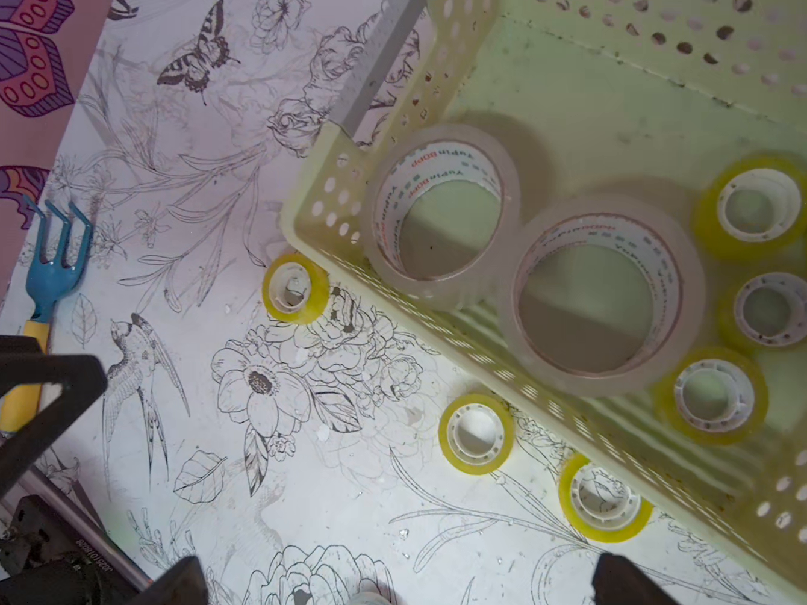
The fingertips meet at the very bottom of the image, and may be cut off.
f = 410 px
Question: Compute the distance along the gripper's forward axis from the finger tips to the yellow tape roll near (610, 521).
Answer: 106 mm

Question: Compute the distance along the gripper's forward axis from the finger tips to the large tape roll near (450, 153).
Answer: 215 mm

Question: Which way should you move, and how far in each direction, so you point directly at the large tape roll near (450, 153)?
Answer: 28 mm right, 78 mm up

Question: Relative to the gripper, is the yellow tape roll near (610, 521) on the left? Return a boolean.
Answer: false

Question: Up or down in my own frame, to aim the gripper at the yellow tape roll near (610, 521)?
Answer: down

